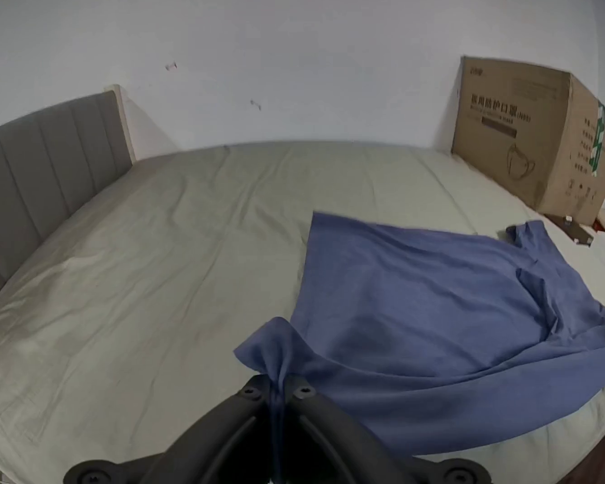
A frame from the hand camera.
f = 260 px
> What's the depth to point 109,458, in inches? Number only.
5.2
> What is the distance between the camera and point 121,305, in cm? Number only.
29.5
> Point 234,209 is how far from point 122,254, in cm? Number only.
24.1
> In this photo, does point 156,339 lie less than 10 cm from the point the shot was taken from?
no
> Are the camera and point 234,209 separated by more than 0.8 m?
no
